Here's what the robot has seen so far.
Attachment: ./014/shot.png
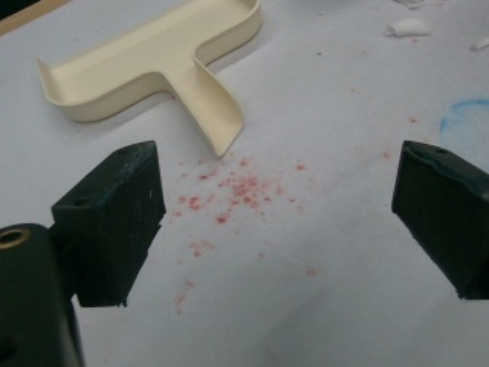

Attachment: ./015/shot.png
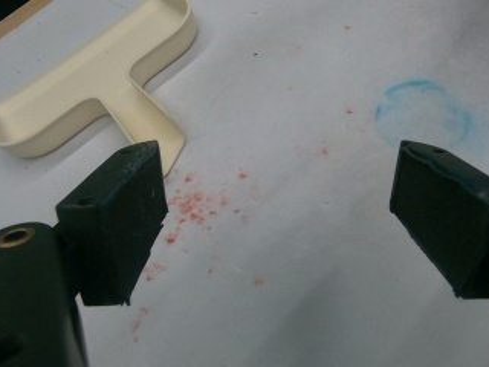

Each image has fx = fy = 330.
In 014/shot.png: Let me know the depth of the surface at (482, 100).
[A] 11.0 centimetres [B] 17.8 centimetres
B

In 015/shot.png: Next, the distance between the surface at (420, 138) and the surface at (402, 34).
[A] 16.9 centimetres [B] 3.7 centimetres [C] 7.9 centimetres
C

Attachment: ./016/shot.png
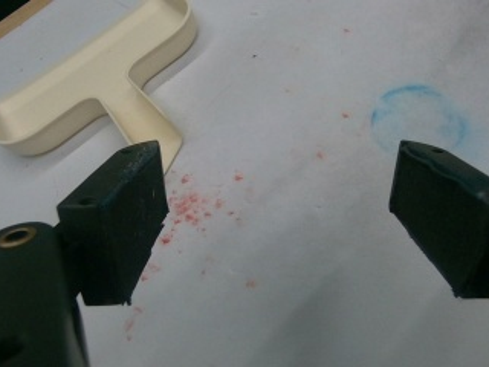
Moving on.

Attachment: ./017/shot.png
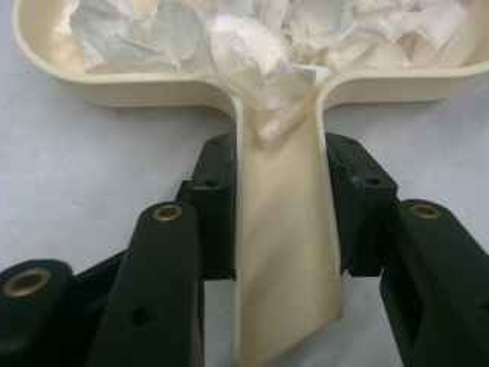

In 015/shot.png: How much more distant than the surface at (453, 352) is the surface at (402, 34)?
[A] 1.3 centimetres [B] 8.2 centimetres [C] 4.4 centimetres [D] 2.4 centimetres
B

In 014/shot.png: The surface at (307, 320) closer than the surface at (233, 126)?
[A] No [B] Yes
B

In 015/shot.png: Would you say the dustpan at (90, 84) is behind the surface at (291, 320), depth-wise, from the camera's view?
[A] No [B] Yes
B

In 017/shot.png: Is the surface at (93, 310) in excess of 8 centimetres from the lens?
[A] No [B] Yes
A

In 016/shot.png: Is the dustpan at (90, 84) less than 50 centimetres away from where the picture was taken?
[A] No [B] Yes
B

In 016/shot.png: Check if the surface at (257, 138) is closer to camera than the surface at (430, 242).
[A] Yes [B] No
B

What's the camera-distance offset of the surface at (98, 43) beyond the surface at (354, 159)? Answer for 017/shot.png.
2.4 centimetres

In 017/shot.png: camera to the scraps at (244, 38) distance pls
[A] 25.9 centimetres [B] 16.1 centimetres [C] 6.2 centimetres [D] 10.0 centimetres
D

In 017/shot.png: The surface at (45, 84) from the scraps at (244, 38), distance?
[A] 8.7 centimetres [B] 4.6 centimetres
A

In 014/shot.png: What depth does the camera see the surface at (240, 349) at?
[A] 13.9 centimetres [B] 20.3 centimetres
A

